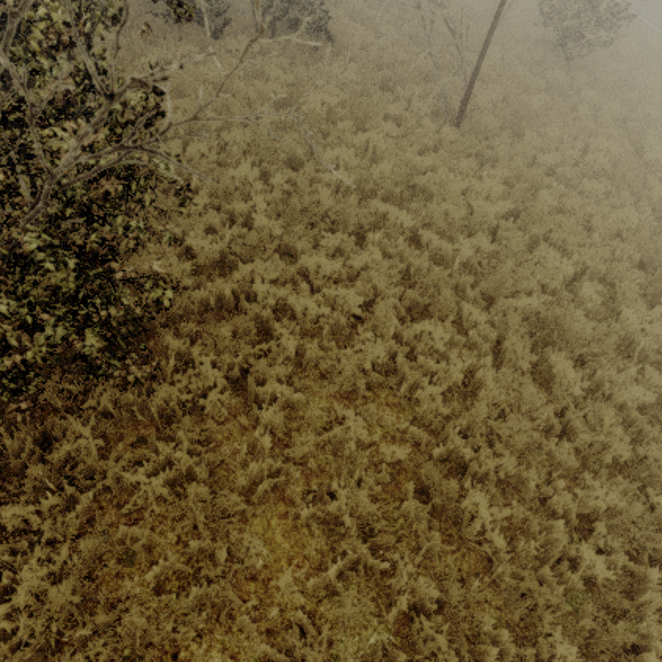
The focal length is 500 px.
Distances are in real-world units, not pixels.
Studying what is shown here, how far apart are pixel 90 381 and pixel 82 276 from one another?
1956 millimetres

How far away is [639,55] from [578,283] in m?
16.8

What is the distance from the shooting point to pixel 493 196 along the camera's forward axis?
9414mm

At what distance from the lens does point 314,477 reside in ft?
17.9

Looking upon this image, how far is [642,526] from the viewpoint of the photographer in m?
5.19

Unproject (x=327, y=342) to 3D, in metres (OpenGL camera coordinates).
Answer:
(-0.04, -0.14, -6.63)

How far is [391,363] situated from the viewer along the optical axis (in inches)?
253

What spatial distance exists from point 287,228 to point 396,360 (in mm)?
2820

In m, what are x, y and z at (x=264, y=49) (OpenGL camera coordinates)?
(-1.58, 6.75, -11.83)

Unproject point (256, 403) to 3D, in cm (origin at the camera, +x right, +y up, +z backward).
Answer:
(-85, -83, -588)

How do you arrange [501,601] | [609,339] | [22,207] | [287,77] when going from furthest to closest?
[287,77] → [609,339] → [501,601] → [22,207]

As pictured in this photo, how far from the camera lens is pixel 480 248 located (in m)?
8.48

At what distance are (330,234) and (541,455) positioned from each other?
4236 mm

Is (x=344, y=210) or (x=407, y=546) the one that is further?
(x=344, y=210)

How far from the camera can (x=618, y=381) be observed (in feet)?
22.2

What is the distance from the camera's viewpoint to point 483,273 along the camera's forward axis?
8.34 meters

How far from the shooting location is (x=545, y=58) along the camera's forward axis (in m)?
16.3

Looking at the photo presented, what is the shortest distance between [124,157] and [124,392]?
266 cm

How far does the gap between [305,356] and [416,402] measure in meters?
1.52

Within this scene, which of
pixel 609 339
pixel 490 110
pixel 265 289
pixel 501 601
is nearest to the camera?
pixel 501 601

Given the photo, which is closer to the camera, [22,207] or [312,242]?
[22,207]

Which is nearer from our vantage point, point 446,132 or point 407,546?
point 407,546

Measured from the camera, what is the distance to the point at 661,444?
6.03 m
